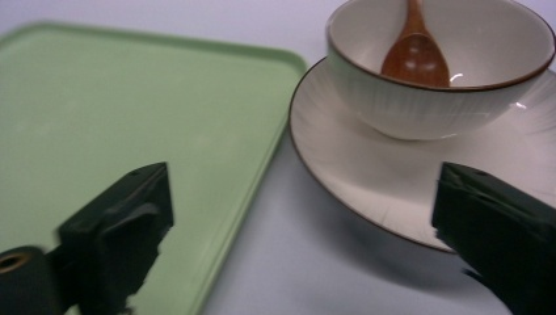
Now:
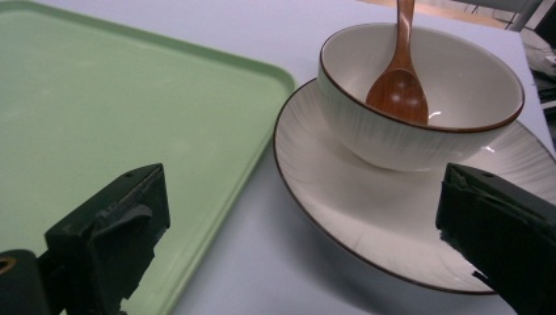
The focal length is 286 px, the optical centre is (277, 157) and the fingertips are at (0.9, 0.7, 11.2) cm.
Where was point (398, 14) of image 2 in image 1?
out of view
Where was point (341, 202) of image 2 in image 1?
[364, 179]
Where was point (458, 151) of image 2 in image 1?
[484, 111]
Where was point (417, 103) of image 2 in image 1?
[436, 66]
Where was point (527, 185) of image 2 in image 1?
out of view
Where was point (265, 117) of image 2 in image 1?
[279, 102]
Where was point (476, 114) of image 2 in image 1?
[502, 69]
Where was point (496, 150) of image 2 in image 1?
[529, 106]
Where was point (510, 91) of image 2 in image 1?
[539, 38]
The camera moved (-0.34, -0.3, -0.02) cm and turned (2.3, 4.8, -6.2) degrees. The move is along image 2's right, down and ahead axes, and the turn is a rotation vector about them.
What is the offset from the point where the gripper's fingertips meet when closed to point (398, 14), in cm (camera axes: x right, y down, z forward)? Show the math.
In image 1: out of view, so can't triangulate
Depth ≈ 20.7 cm
Right of the camera ≈ 8.8 cm
Down from the camera ≈ -10.5 cm
Offset = (right, down, depth) - fingertips = (8.8, -10.5, 20.7) - (0.9, 0.7, 11.2) = (7.9, -11.2, 9.5) cm
Between the fingers? no
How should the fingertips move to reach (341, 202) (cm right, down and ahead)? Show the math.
In image 1: (364, 179)
Lens distortion: small
With the camera's turn undone = (364, 179) rotated by (-2.3, -4.8, 6.2) degrees = (335, 198)
Shift in x = 335 - 341 = -6 px, too small to triangulate
Depth ≈ 18.2 cm
Right of the camera = (x - centre x) * depth / focal length = (341 - 277) * 18.2 / 286 = 4.1 cm
Down from the camera = (y - centre y) * depth / focal length = (202 - 157) * 18.2 / 286 = 2.9 cm
Offset = (right, down, depth) - fingertips = (4.1, 2.9, 18.2) - (0.9, 0.7, 11.2) = (3.2, 2.2, 7.0) cm
Between the fingers? no
